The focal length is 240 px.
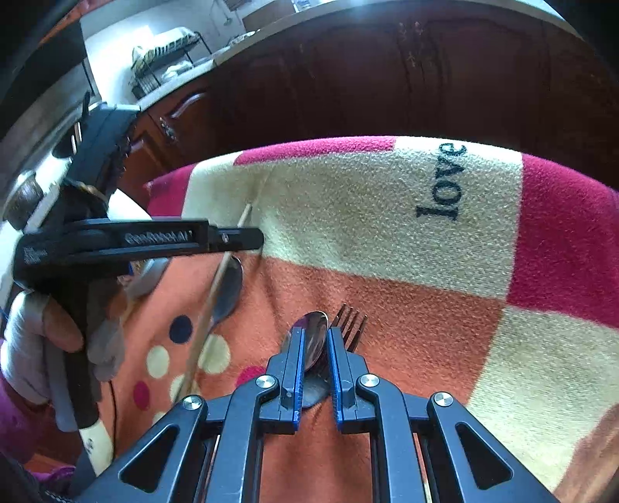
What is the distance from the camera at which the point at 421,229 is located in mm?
124

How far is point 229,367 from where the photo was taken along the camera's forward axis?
0.151 meters

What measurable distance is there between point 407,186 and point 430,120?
727 millimetres

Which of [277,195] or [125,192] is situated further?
[125,192]

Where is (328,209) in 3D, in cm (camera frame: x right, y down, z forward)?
(1.2, -4.5, 16.0)

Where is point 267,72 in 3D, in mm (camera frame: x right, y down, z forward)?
(-171, -793, 676)

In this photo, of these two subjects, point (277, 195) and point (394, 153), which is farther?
point (277, 195)

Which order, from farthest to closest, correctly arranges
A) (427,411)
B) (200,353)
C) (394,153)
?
(200,353) → (394,153) → (427,411)

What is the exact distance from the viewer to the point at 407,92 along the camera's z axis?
1.791 feet

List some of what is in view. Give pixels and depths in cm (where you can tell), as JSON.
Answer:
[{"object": "dish rack", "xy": [166, 54]}, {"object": "chopstick", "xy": [209, 306], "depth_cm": 18.5}, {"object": "fork", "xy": [354, 323], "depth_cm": 13.5}]

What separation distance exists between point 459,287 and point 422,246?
0.103 feet

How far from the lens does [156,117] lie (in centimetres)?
61.1

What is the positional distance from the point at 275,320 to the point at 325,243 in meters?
0.062

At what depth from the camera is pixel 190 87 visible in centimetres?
66.4

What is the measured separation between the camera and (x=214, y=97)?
2.540ft

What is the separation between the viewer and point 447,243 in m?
0.116

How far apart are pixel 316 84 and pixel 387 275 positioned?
874 mm

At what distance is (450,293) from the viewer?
11.2 centimetres
